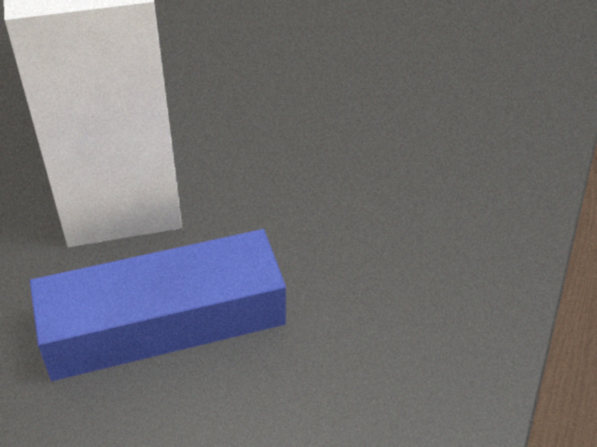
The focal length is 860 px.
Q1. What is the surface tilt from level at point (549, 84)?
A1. roughly 0°

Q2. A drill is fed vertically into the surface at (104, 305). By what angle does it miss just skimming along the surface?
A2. roughly 90°

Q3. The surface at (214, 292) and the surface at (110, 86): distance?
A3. roughly 136 mm

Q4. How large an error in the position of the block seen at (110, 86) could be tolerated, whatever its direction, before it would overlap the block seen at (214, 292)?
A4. roughly 51 mm

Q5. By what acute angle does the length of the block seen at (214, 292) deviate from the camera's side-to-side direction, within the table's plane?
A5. roughly 17°

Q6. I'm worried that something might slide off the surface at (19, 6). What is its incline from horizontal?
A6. roughly 0°

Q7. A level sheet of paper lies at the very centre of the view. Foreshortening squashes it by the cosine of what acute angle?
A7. roughly 43°

